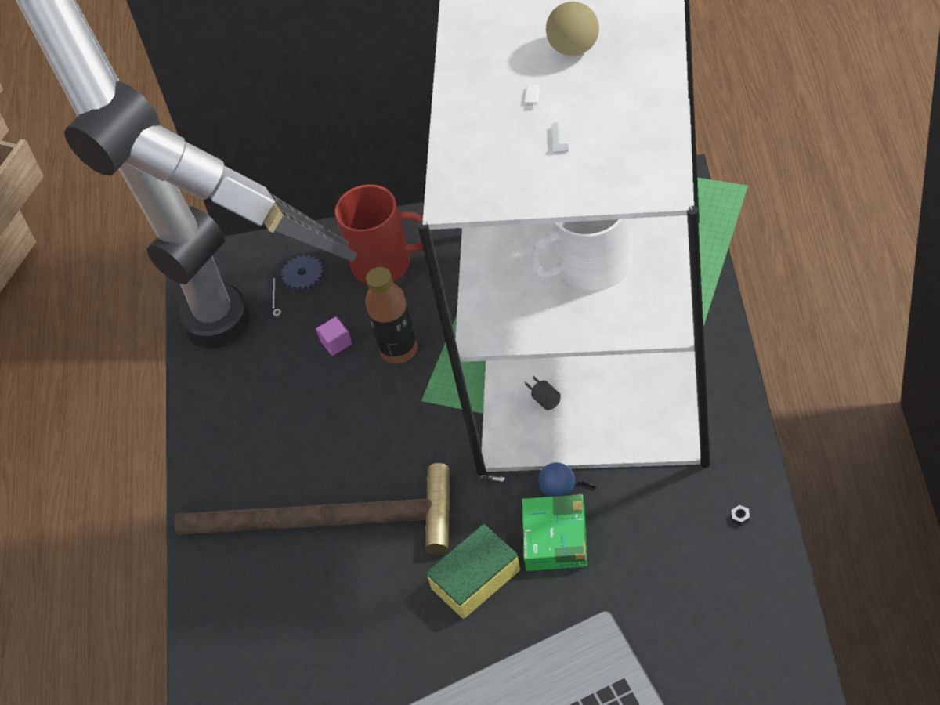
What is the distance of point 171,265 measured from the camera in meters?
2.17

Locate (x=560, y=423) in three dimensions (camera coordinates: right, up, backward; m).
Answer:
(0.109, -0.086, -2.144)

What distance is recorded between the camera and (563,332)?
1.94 meters

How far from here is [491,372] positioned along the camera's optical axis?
2203 millimetres

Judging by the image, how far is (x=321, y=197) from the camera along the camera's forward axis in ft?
9.32

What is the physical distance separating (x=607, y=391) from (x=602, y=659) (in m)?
0.36

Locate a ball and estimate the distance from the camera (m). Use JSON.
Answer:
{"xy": [556, 479], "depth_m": 2.060}

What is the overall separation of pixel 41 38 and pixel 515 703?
2.816ft

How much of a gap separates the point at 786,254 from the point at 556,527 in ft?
4.12

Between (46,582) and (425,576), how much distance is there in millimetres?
1108

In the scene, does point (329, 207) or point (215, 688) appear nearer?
point (215, 688)

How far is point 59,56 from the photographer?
1788 millimetres

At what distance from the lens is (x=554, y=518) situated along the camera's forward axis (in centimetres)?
204.2

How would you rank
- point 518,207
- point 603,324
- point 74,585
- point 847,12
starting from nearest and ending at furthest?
point 518,207
point 603,324
point 74,585
point 847,12

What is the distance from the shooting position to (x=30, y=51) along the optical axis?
373.0cm

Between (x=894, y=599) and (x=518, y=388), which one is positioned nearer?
(x=518, y=388)

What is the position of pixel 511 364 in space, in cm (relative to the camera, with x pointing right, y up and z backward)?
(5.1, -1.5, -220.6)

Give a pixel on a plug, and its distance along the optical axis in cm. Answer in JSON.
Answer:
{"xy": [531, 95], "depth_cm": 184.1}

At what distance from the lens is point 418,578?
2.05 meters
